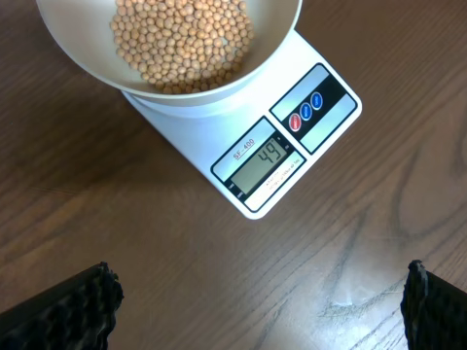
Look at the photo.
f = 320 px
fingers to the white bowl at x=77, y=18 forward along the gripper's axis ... 172 mm.
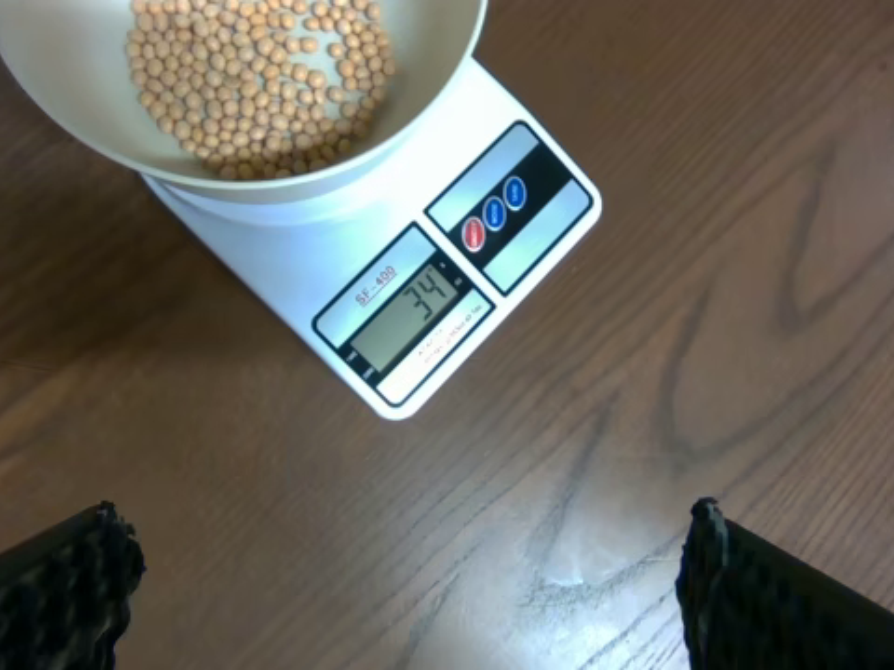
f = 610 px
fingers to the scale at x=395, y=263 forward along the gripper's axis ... 190 mm.
